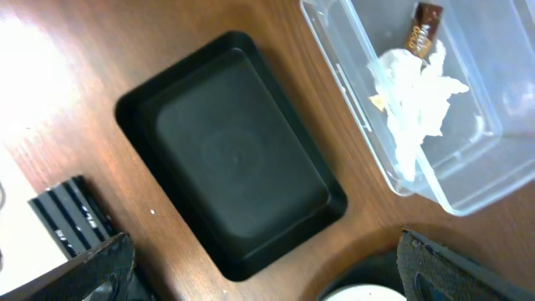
For the longest reach from an image edge to the brown wrapper, should the arm enter from the left or right edge?
left
Hit the brown wrapper from its left side, as seen in the image: would it move toward the picture's middle?
no
